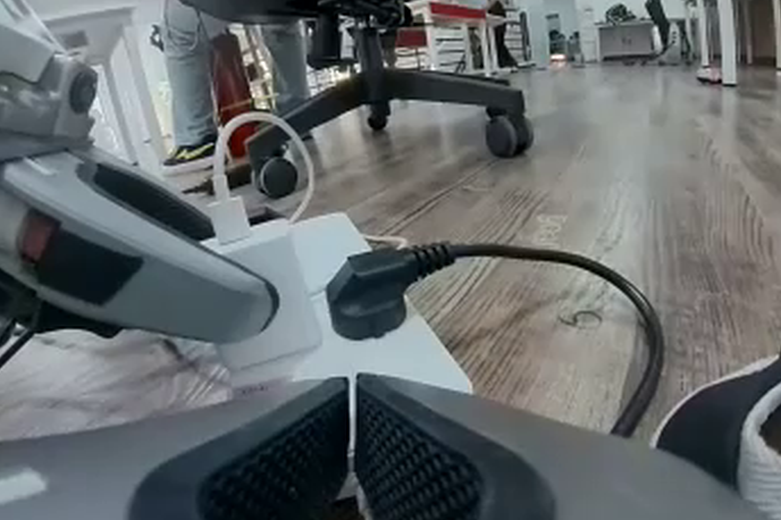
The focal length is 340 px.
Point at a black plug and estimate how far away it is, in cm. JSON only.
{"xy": [366, 291], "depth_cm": 14.1}
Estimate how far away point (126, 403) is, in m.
0.16
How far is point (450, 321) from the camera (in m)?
0.19
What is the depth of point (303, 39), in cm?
114.4
